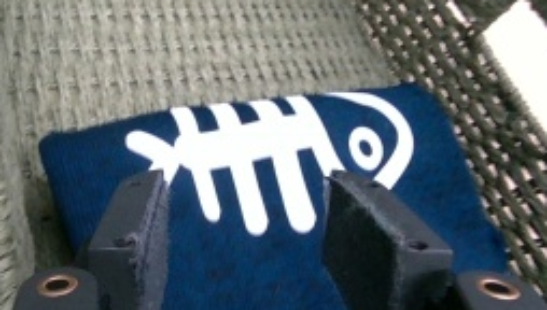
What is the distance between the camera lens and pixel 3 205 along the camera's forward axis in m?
0.094

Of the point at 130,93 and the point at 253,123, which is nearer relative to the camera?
the point at 253,123

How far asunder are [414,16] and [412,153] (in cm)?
11.8

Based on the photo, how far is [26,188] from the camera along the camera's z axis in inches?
8.29

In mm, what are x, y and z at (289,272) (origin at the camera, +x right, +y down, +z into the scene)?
(6, 49, 194)

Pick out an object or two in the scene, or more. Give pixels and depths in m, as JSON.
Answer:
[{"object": "cloth", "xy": [268, 276], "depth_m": 0.189}]

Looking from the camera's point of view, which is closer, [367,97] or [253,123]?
[253,123]

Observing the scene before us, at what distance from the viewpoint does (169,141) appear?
0.636 ft

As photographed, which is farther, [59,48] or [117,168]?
[59,48]

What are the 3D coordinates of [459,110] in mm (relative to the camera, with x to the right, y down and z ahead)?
(111, -26, 304)

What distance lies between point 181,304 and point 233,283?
24 mm

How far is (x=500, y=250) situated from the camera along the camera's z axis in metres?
0.250

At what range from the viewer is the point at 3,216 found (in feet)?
0.306

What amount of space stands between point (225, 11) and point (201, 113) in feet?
0.456

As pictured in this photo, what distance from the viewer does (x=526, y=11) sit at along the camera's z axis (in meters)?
0.484

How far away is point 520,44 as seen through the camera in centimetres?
44.9

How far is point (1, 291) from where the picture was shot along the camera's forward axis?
0.085 meters

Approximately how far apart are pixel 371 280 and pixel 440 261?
0.014 m
